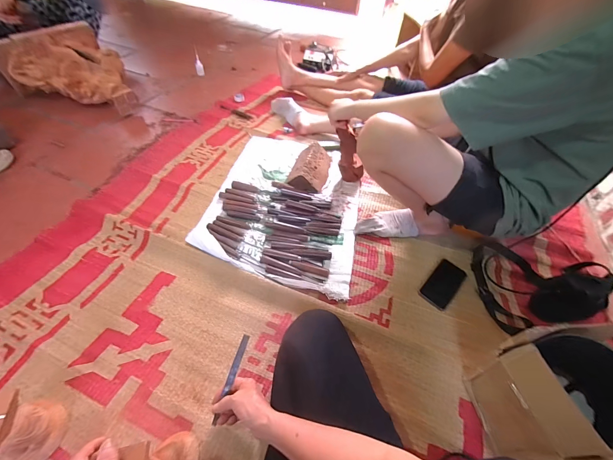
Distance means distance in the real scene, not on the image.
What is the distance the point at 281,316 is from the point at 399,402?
1.020 feet

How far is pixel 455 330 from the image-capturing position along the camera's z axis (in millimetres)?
657

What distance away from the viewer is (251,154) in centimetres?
105.6

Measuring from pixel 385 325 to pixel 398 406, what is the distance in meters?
0.167

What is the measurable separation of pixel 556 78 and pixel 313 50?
136.2cm

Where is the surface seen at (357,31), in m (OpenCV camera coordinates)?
(0.371, -1.440, 1.942)

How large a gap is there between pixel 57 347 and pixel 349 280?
0.681 m

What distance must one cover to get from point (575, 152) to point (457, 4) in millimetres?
794

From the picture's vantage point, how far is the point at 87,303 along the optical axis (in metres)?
0.654

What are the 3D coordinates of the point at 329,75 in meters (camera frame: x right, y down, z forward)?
(0.103, -0.716, 1.235)

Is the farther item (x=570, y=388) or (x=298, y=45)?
(x=298, y=45)

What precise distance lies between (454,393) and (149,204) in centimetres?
96.7

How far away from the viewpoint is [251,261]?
0.744 metres

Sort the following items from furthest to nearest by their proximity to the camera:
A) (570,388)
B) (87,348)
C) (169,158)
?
(169,158) → (87,348) → (570,388)

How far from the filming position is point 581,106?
0.470 m

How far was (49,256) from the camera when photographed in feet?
2.404

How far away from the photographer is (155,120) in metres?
1.162

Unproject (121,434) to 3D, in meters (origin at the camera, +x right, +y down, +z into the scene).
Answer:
(-0.340, 0.374, 0.496)

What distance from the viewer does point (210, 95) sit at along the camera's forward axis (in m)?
1.453

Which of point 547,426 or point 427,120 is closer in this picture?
point 547,426

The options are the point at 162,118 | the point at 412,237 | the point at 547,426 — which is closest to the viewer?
the point at 547,426

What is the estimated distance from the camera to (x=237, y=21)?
200.9cm
